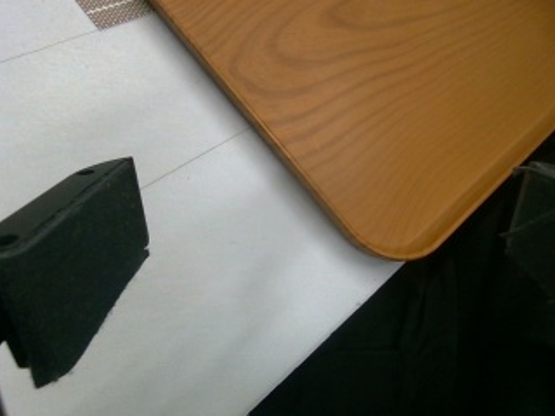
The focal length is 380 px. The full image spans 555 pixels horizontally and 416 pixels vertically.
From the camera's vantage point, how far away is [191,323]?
0.161m

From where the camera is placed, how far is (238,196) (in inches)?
7.39

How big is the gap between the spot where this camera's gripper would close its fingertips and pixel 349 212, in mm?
90

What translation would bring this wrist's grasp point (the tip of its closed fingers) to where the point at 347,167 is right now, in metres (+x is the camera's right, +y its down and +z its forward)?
(0.027, -0.018, 0.096)

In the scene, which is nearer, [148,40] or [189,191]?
[189,191]

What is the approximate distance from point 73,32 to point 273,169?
12.8 centimetres

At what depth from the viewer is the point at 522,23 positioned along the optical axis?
0.942 ft

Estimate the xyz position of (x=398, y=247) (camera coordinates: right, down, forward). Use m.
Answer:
(0.062, 0.020, 0.190)

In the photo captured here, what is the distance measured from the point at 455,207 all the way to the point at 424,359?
9.9cm

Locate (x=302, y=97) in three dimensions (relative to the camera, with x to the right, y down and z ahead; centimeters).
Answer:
(1.5, -6.3, 21.4)

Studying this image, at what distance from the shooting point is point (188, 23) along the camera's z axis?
218 mm

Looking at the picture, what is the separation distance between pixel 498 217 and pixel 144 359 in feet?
0.752

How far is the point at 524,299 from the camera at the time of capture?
20.5cm

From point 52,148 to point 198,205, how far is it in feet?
0.231

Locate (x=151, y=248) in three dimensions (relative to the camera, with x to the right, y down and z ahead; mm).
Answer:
(-55, 18, 170)

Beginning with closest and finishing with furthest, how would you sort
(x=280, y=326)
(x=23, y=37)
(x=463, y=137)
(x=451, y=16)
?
(x=280, y=326) → (x=23, y=37) → (x=463, y=137) → (x=451, y=16)

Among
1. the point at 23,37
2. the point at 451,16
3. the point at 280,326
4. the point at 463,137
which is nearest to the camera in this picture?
the point at 280,326

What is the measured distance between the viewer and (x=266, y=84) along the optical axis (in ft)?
0.697

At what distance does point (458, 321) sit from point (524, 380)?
0.175 ft

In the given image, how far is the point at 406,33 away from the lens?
9.96 inches

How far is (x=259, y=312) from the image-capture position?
6.62 inches

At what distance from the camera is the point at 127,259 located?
0.285ft

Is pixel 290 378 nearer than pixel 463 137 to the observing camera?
Yes

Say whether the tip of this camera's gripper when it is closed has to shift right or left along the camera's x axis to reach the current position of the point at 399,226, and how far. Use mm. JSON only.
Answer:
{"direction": "right", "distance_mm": 53}

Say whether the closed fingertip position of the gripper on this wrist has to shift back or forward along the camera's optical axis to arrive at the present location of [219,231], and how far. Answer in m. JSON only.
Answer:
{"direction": "forward", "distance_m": 0.072}

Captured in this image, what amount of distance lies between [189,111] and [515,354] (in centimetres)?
21.8
